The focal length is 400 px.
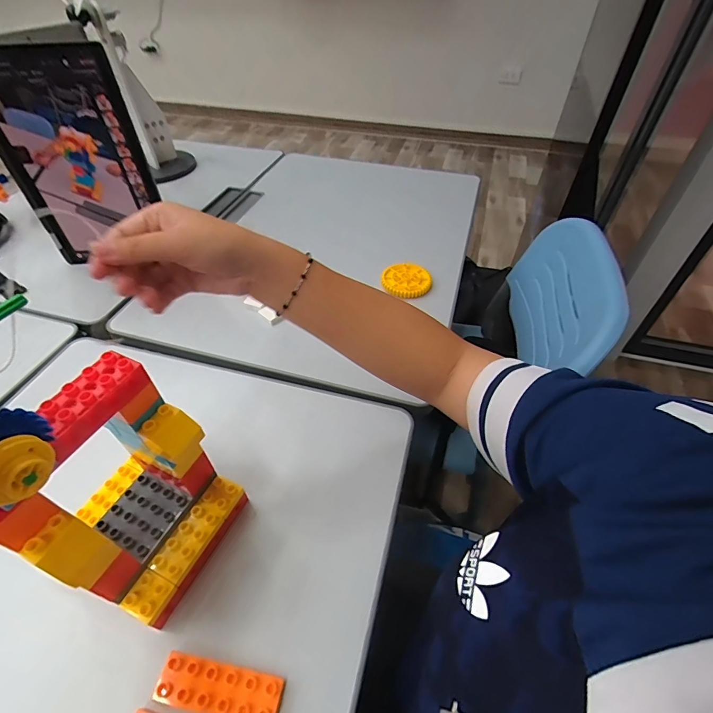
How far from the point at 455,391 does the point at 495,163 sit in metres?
2.224

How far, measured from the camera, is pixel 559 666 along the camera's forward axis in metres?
0.187

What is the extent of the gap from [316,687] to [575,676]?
220mm

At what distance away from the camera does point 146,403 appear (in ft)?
1.009

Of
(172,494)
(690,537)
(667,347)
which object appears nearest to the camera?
(690,537)

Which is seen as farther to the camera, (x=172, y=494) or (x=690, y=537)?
(x=172, y=494)

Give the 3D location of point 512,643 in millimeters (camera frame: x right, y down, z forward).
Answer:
(83, 154, 212)

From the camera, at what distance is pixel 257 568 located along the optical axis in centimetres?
37.5

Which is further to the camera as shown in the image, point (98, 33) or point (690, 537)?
point (98, 33)

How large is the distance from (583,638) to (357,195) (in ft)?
3.074

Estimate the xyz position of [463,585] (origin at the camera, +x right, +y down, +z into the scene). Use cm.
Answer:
(6.9, 14.7, 25.5)

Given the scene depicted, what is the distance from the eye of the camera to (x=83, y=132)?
54.5 cm

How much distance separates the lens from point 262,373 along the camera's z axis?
529 millimetres

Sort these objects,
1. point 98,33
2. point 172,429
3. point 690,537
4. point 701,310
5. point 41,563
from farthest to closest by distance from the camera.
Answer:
point 701,310, point 98,33, point 172,429, point 41,563, point 690,537

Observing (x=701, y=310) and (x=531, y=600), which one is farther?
(x=701, y=310)

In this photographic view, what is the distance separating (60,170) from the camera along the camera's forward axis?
579 millimetres

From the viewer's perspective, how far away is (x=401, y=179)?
2.932 feet

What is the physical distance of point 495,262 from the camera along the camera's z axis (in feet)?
5.502

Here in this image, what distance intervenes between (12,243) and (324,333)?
2.391ft

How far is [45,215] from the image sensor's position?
628 millimetres

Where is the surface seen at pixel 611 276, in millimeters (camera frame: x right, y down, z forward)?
(396, -125, 616)

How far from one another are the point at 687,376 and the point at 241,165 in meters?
1.347

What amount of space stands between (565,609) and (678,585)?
0.171ft
